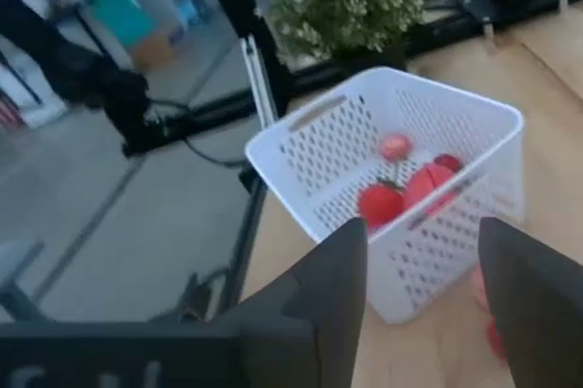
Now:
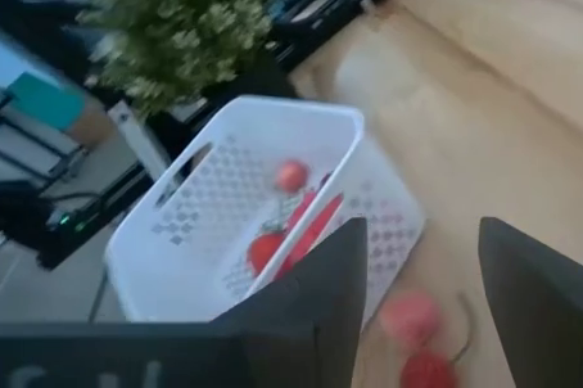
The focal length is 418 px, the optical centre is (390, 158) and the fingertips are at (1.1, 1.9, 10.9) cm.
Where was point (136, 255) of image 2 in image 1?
[264, 162]
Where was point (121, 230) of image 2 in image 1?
[259, 138]
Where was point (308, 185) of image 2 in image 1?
[409, 160]
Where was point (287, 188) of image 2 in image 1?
[388, 156]
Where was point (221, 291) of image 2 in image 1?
[314, 220]
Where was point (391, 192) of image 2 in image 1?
[509, 186]
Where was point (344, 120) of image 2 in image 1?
[507, 114]
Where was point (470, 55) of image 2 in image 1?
out of view
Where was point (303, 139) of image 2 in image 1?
[430, 119]
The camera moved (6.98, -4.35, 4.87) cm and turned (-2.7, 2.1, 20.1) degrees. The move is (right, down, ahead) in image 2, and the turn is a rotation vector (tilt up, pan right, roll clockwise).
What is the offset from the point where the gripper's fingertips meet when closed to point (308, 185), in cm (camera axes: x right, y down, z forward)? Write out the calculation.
In image 1: (409, 160)
Lens distortion: small
Without the rotation = (409, 160) rotated by (2.7, -2.1, -20.1) degrees = (390, 137)
Shift in x = 390 − 308 = 82 px
Pixels from centre = 390 − 390 = 0 px
Depth = (focal length × move right − pixels from centre × move ahead) / shift = (418 × 6.98 − 0 × 4.87) / 82 = (2917.64 − 0) / 82 = 2917.64 / 82 = 35.6 cm
Right of the camera = (x − centre x) × depth / focal length = (308 − 390) × 35.6 / 418 = -7.0 cm
Down from the camera = (y − centre y) × depth / focal length = (185 − 158) × 35.6 / 418 = 2.3 cm
Offset = (right, down, depth) − fingertips = (-7.0, 2.3, 35.6) − (1.1, 1.9, 10.9) = (-8.1, 0.4, 24.7) cm
Would closing now pinch that exact spot? no
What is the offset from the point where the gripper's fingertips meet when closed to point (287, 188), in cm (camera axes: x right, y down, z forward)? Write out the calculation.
In image 1: (388, 156)
Lens distortion: small
Without the rotation = (388, 156) rotated by (2.7, -2.1, -20.1) degrees = (369, 140)
Shift in x = 369 − 287 = 82 px
Pixels from centre = 369 − 390 = -21 px
Depth = (focal length × move right − pixels from centre × move ahead) / shift = (418 × 6.98 − (-21) × 4.87) / 82 = (2917.64 − (-102.27)) / 82 = 3019.91 / 82 = 36.8 cm
Right of the camera = (x − centre x) × depth / focal length = (287 − 390) × 36.8 / 418 = -9.1 cm
Down from the camera = (y − centre y) × depth / focal length = (188 − 158) × 36.8 / 418 = 2.6 cm
Offset = (right, down, depth) − fingertips = (-9.1, 2.6, 36.8) − (1.1, 1.9, 10.9) = (-10.2, 0.7, 25.9) cm
Would closing now pinch that exact spot? no
